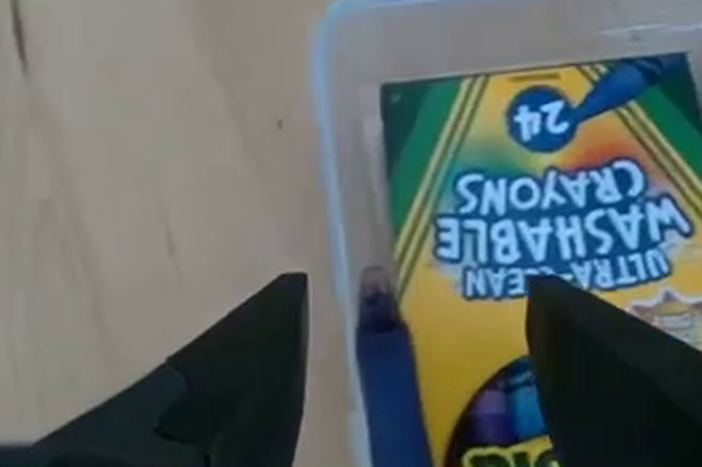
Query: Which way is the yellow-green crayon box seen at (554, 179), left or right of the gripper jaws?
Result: right
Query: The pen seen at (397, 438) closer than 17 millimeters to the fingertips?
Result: no
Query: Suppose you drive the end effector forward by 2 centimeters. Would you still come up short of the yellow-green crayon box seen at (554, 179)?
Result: yes
